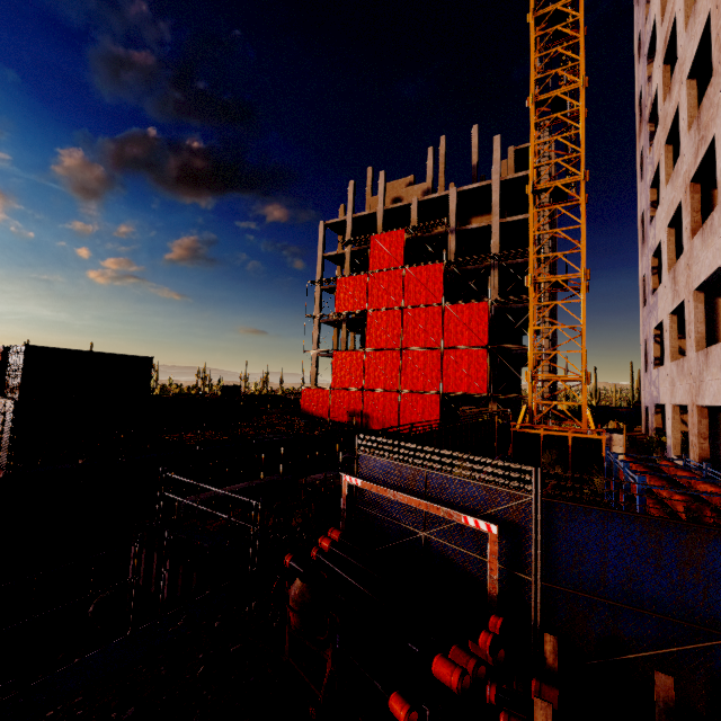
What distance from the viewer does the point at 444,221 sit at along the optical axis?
33.8 metres

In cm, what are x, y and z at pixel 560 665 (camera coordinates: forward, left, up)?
(479, -265, -404)

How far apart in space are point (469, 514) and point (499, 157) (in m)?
36.5

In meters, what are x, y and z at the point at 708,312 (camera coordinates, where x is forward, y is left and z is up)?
(12.80, -12.34, 1.70)

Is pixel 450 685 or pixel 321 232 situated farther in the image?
pixel 321 232

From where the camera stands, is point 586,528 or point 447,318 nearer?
point 586,528

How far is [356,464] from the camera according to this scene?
8023mm

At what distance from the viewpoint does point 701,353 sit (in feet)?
39.1

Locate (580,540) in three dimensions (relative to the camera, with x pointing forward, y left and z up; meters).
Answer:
(4.80, -2.93, -2.39)

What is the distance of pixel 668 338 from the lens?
1617 cm

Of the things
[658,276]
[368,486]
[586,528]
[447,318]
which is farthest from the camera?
[447,318]

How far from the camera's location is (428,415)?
1271 inches

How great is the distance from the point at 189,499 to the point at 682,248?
85.7 ft

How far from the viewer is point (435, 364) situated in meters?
32.4

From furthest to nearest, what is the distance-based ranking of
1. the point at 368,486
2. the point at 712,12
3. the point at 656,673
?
the point at 712,12, the point at 368,486, the point at 656,673

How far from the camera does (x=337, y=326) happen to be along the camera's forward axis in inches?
1759

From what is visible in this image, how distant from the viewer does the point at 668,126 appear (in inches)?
629

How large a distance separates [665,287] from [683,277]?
11.0 feet

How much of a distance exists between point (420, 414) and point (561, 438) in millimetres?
13723

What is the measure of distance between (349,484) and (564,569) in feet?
27.3

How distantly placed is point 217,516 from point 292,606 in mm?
6592

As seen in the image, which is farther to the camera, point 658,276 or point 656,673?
point 658,276

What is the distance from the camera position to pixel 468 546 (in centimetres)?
589
